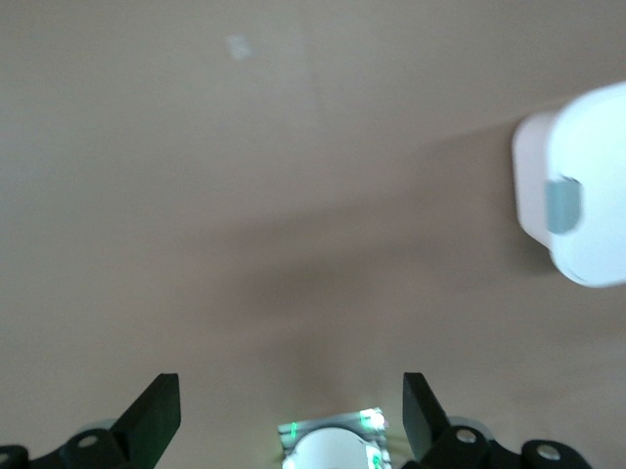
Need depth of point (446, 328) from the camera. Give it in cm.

Approximately 65 centimetres.

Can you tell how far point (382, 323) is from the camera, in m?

About 0.64 metres.

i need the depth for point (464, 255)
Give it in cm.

The camera is 60 centimetres from point (464, 255).

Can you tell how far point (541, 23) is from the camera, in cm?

The depth is 50 centimetres.

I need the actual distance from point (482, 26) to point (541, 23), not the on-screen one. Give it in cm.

I'd say 8 centimetres.

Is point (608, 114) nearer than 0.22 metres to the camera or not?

No.

